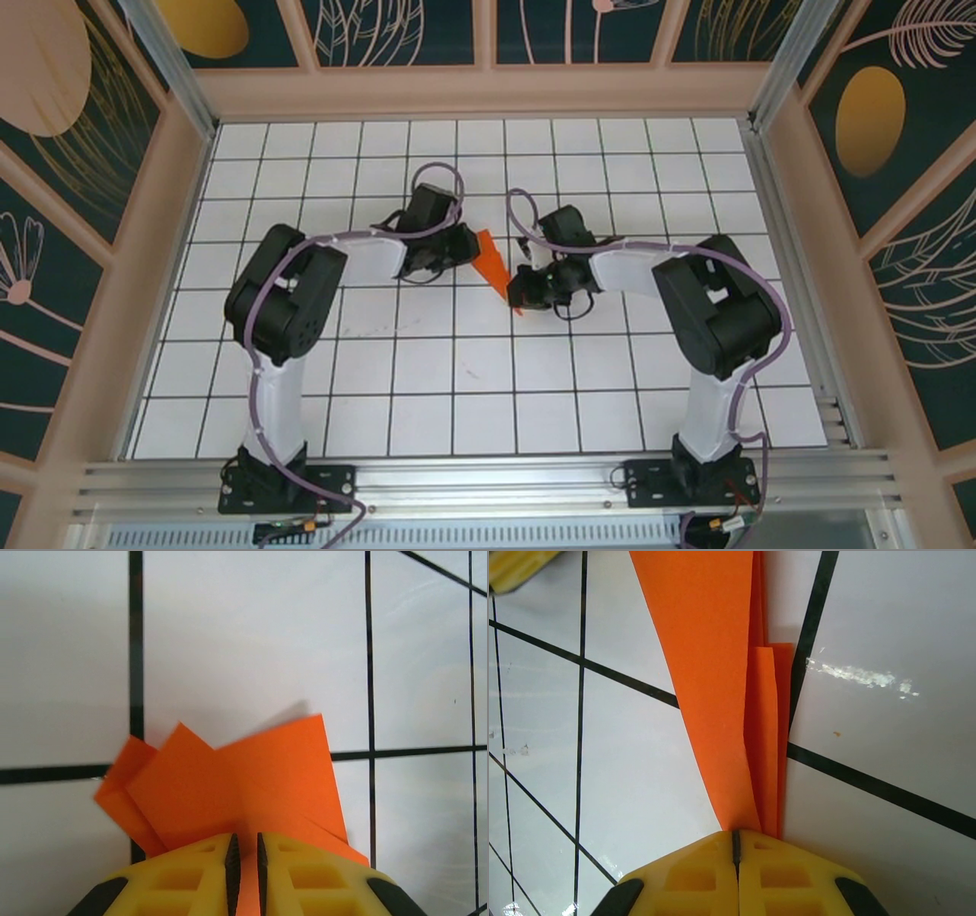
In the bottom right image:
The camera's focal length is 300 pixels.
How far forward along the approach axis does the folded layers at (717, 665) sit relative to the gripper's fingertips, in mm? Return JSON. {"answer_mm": 13}
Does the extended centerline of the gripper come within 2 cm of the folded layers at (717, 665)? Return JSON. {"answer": false}
